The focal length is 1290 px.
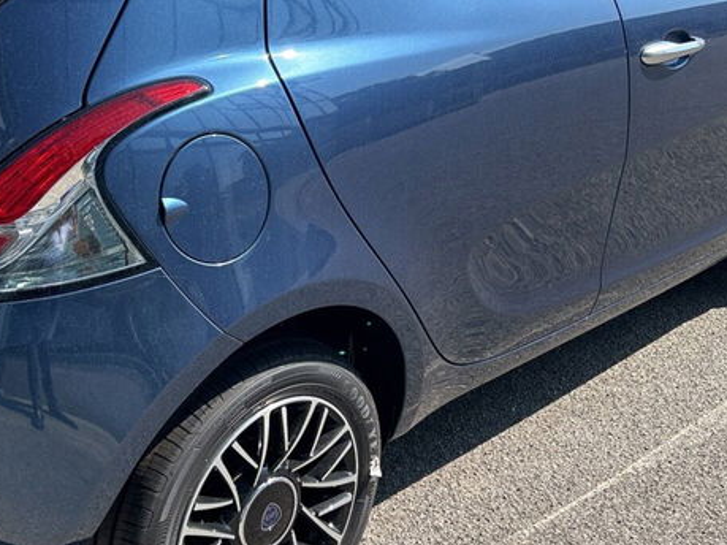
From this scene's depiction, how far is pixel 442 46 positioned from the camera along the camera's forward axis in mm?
2622

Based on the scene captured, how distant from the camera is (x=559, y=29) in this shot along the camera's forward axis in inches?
114

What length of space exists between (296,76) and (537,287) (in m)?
0.99

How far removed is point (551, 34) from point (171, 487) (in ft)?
4.33

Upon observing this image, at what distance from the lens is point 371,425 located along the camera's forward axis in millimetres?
2716

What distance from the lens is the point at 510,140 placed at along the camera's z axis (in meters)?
2.81

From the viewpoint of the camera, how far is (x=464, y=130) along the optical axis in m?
2.68

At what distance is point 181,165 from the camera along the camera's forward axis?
2.15 meters

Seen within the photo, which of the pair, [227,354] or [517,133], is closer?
[227,354]

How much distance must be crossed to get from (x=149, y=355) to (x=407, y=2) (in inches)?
36.0

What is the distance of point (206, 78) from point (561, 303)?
4.30 ft

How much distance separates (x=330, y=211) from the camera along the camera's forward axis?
7.90 ft

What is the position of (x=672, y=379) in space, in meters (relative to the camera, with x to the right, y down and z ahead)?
(0.91, 0.31, 3.89)

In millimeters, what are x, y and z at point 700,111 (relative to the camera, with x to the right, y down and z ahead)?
(886, -424, 3420)

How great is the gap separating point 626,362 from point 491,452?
73 centimetres

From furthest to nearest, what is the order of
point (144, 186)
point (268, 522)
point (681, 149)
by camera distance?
1. point (681, 149)
2. point (268, 522)
3. point (144, 186)

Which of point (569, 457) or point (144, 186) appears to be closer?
point (144, 186)

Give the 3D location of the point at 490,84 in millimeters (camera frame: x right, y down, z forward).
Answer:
(267, -396, 2720)

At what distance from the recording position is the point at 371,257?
252 cm

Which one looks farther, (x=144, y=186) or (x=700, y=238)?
(x=700, y=238)

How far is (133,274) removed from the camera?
2134mm

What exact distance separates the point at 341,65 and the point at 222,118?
1.04 ft

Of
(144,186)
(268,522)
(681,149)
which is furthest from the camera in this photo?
(681,149)
